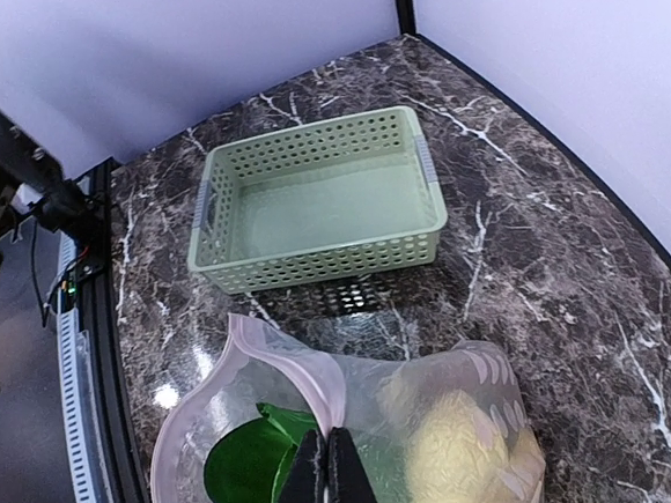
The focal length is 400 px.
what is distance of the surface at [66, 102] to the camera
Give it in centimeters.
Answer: 61.8 cm
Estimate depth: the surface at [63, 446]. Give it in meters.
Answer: 0.423 m
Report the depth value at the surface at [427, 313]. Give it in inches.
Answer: 17.2 in
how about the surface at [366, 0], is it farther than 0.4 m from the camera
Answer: yes
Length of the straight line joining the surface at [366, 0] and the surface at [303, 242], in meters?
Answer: 0.570 m
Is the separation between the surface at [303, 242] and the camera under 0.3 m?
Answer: no
